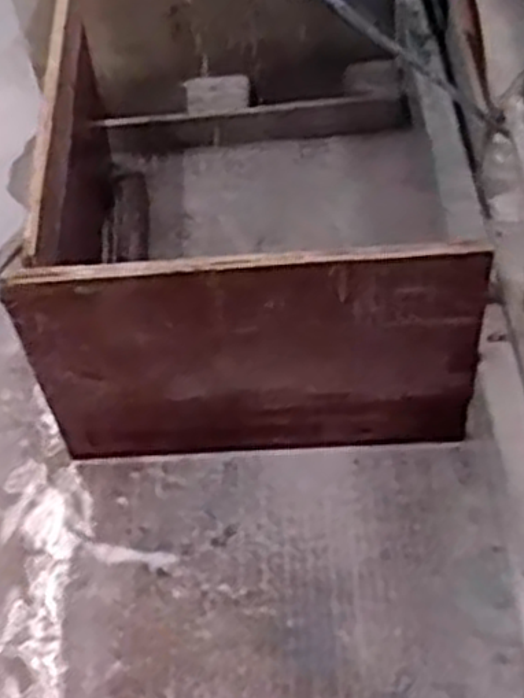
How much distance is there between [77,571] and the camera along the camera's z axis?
138.2cm

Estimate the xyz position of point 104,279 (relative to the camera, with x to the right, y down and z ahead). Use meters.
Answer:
(-0.181, -0.081, 1.132)

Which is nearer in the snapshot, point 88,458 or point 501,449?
point 501,449

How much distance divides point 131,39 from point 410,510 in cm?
93.3

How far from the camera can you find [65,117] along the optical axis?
1.365 meters

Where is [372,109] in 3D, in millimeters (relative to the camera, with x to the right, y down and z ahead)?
(208, -454, 1876)

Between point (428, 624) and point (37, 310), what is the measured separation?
64.2 cm

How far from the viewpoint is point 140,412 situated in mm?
1376

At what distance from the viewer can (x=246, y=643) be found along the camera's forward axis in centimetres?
129.9

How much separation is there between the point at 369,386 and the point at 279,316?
0.742 ft

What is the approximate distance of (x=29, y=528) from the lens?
4.665 feet

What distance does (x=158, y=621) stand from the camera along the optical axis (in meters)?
1.337

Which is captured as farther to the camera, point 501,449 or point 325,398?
point 325,398

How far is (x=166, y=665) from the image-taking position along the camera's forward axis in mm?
1303

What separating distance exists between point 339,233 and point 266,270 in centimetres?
45.2

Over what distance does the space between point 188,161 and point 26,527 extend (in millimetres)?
778

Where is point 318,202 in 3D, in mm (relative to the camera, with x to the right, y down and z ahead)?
(96, -250, 1686)

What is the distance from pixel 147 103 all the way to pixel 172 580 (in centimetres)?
91.5

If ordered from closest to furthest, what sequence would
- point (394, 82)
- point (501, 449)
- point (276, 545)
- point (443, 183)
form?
point (501, 449), point (276, 545), point (443, 183), point (394, 82)

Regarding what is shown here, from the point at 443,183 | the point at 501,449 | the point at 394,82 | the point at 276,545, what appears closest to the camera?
the point at 501,449

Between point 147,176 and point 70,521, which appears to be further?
point 147,176

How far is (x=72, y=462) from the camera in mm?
1472

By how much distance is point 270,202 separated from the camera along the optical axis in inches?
70.50
